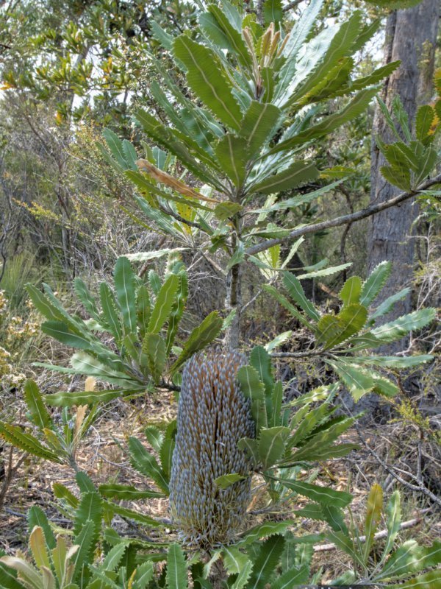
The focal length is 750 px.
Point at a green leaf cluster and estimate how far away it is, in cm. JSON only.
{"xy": [126, 330], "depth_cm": 64.7}
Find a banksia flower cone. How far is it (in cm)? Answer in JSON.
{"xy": [209, 450], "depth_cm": 61.4}
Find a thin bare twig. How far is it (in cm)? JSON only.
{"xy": [375, 537], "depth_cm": 122.4}
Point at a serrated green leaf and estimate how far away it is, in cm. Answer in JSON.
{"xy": [328, 122], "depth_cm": 57.3}
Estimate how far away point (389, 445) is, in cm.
155.8
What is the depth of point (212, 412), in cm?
61.3
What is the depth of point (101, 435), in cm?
167.8
